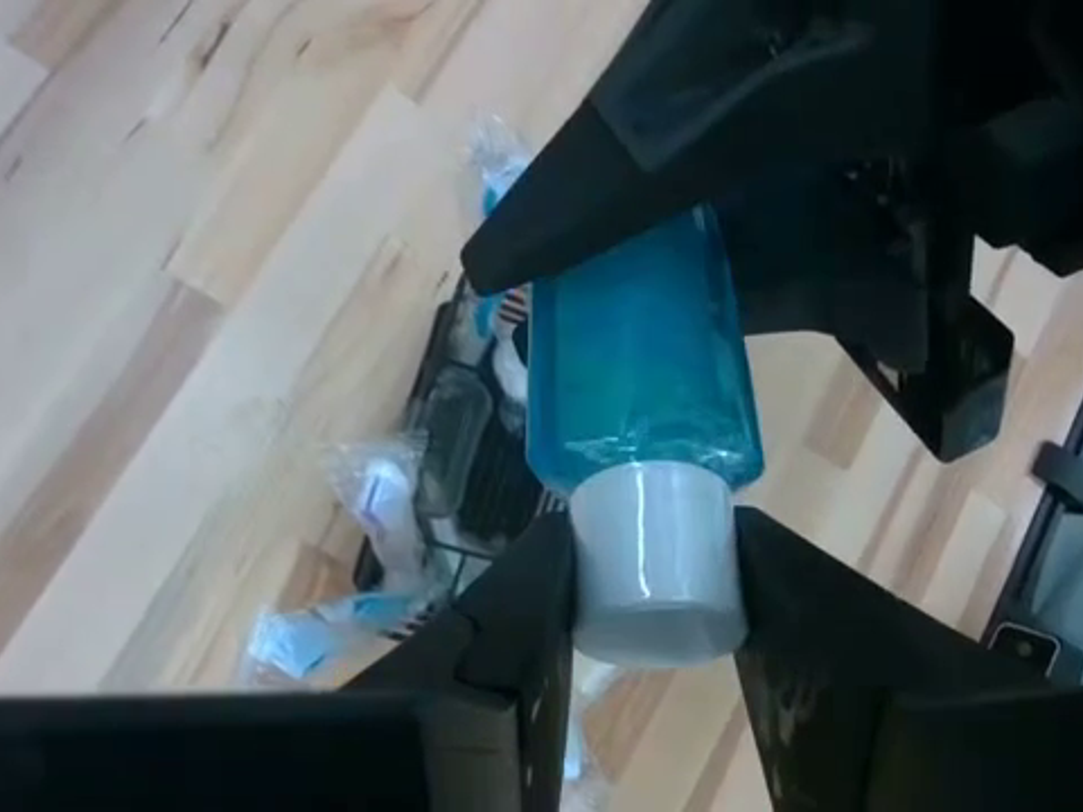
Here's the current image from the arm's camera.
**Before I pick it up, is the small blue bottle at (644, 447) wider than 2cm?**
Yes

**The white cap at (659, 594) width?**
2.0cm

**Please determine how far apart the white cap at (659, 594) and the small blue bottle at (644, 447) are.**
2.1cm

**the depth at the small blue bottle at (644, 447)?**
9.8cm

**How far into the scene is the white cap at (659, 594), counting from the camera?**
8.4cm

